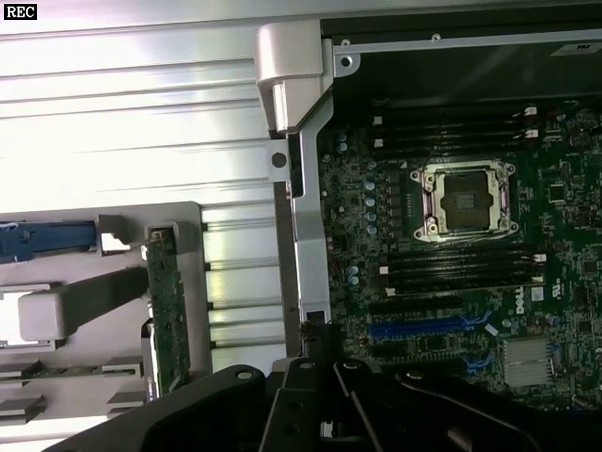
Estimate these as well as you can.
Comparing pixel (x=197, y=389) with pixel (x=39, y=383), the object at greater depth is pixel (x=39, y=383).
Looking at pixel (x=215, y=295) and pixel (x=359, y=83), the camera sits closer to pixel (x=359, y=83).
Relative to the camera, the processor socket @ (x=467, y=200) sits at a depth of 35 cm.
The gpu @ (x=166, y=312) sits 31 cm from the camera.
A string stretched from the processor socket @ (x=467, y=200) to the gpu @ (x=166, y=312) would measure 29 cm.
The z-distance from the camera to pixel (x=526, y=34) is 20 cm.
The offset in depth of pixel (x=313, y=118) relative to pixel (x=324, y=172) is -13 cm.
